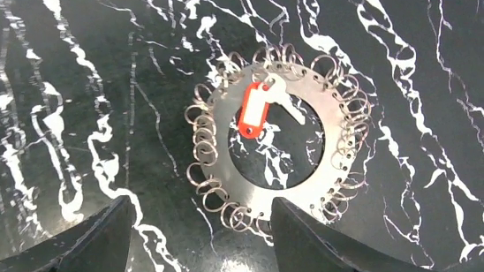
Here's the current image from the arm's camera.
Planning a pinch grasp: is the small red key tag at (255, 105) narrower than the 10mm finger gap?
nope
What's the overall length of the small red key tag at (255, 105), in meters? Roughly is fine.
0.05m
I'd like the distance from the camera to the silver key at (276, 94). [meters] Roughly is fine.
0.30m
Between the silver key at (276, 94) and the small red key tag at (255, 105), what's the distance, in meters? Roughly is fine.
0.02m
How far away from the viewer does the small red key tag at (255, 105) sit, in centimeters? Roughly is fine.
30cm
